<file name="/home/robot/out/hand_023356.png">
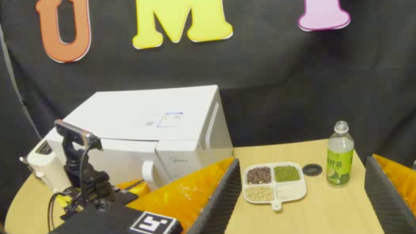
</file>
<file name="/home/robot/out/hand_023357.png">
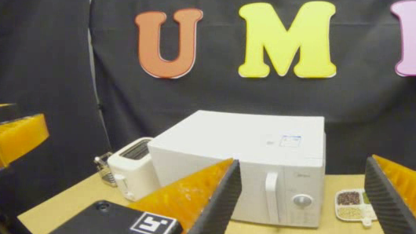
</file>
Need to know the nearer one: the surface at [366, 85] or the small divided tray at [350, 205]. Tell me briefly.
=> Closer: the small divided tray at [350, 205]
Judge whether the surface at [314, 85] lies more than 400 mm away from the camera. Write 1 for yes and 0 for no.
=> 1
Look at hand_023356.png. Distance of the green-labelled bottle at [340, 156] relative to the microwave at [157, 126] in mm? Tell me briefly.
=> Somewhere around 404 mm.
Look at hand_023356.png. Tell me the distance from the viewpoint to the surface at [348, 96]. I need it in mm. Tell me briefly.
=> Looks like 770 mm.
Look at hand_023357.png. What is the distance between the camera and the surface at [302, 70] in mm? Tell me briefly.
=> Its depth is about 819 mm.
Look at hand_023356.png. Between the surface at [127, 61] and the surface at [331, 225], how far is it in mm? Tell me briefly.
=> That's roughly 828 mm.
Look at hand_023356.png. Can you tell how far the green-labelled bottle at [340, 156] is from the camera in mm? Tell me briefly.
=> The depth is 498 mm.
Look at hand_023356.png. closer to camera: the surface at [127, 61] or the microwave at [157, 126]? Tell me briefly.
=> The microwave at [157, 126].
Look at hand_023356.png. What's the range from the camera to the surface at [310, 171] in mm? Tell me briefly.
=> The camera is 641 mm from the surface at [310, 171].
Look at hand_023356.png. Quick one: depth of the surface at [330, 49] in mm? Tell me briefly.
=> Its depth is about 695 mm.
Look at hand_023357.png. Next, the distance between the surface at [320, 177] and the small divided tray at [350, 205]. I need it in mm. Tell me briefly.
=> Looks like 243 mm.
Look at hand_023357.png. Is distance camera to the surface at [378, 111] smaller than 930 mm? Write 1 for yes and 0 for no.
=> 1
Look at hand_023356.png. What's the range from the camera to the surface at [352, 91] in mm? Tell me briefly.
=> It's roughly 756 mm from the lens.
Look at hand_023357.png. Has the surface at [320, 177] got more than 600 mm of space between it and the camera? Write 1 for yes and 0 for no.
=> 0
